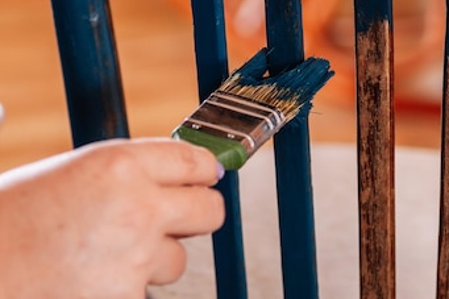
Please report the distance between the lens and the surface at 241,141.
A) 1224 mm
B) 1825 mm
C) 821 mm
A
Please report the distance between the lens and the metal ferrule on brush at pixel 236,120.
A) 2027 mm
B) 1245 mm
B
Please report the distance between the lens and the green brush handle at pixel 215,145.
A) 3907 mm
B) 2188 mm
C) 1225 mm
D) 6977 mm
C
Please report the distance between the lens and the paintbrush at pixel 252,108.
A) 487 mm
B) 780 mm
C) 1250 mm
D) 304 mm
C
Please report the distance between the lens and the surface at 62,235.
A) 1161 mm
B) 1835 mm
A
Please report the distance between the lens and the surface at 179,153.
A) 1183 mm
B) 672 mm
A
